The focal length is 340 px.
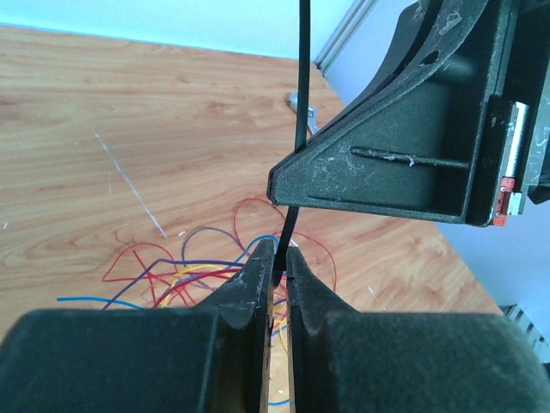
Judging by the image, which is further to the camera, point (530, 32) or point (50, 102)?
point (50, 102)

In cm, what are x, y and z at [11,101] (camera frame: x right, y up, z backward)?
(-30.8, 12.4, -38.0)

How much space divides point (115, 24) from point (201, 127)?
224 millimetres

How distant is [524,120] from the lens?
0.126m

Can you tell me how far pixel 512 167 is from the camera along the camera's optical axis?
12.9 centimetres

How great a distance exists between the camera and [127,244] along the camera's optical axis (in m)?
0.357

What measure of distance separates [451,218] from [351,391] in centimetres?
12.4

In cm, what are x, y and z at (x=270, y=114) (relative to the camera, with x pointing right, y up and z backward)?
(-1.9, 17.6, -62.3)

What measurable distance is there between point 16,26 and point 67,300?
1.278 feet

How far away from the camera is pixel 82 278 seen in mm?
317

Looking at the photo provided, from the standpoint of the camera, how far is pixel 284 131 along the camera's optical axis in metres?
0.618

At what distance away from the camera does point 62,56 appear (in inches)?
17.79

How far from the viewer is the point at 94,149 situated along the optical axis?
39.9cm

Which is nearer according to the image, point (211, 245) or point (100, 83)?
point (211, 245)

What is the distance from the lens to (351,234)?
551 mm

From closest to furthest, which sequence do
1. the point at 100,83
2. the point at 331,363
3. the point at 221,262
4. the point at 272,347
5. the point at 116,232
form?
the point at 331,363, the point at 272,347, the point at 116,232, the point at 221,262, the point at 100,83

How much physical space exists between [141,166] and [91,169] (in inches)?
2.23
